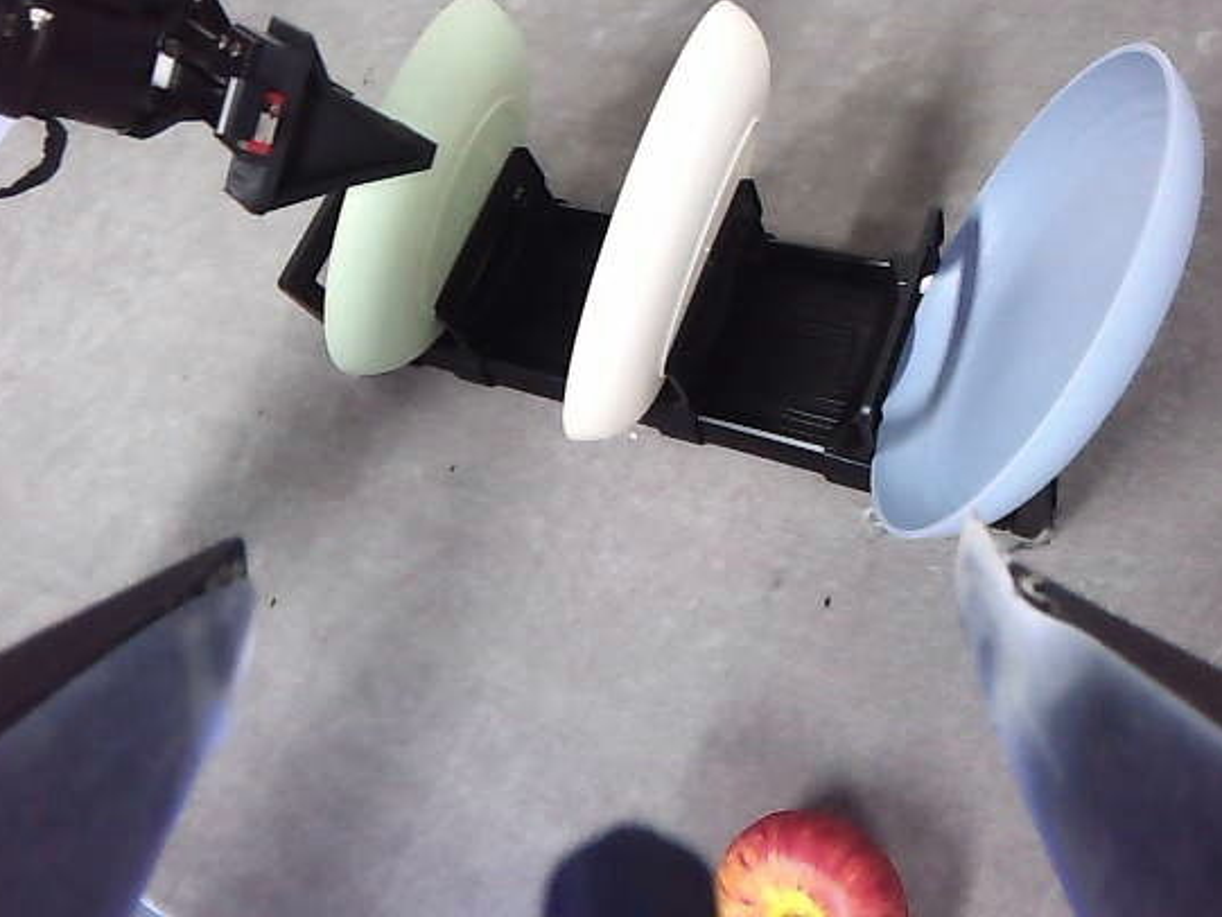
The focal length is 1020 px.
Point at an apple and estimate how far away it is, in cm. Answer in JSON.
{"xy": [814, 866], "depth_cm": 35.8}
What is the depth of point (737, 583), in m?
0.48
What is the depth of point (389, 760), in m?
0.49
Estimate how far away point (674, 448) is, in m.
0.52
